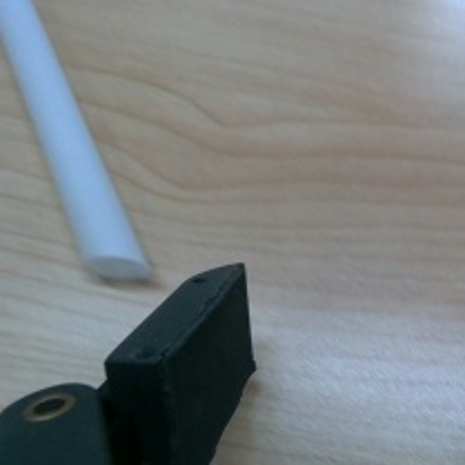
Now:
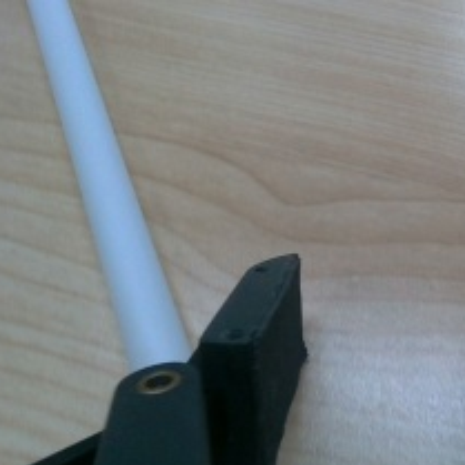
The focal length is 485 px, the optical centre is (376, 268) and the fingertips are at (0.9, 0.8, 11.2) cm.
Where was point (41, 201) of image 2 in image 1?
out of view
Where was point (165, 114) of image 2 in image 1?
[108, 50]
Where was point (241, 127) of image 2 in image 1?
[182, 63]
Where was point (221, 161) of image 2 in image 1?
[162, 90]
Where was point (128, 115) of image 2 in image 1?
[72, 50]
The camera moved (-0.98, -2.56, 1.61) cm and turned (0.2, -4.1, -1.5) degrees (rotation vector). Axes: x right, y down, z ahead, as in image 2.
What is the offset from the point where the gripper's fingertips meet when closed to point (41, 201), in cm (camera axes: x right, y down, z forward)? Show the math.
Same point in image 1: out of view, so can't triangulate
Depth by eye ~ 12.8 cm
Right of the camera = (x - centre x) * depth / focal length = (41 - 376) * 12.8 / 485 = -8.8 cm
Down from the camera = (y - centre y) * depth / focal length = (201 - 268) * 12.8 / 485 = -1.8 cm
Offset = (right, down, depth) - fingertips = (-8.8, -1.8, 12.8) - (0.9, 0.8, 11.2) = (-9.7, -2.6, 1.6) cm
Between the fingers? no
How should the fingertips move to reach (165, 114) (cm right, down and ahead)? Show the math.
Same point in image 1: (108, 50)
Lens distortion: small
With the camera's turn undone = (108, 50) rotated by (-0.2, 4.1, 1.5) degrees = (157, 53)
Parallax in y = 53 - 114 = -61 px
Pixels from centre = 53 - 268 = -215 px
Depth = (focal length * move down - pixels from centre * move ahead) / parallax = (485 * (-2.56) - (-215) * 1.61) / (-61) = (-1241.6 - (-346.15)) / (-61) = -895.45 / (-61) = 14.7 cm
Right of the camera = (x - centre x) * depth / focal length = (165 - 376) * 14.7 / 485 = -6.4 cm
Down from the camera = (y - centre y) * depth / focal length = (114 - 268) * 14.7 / 485 = -4.7 cm
Offset = (right, down, depth) - fingertips = (-6.4, -4.7, 14.7) - (0.9, 0.8, 11.2) = (-7.3, -5.5, 3.5) cm
Between the fingers? no
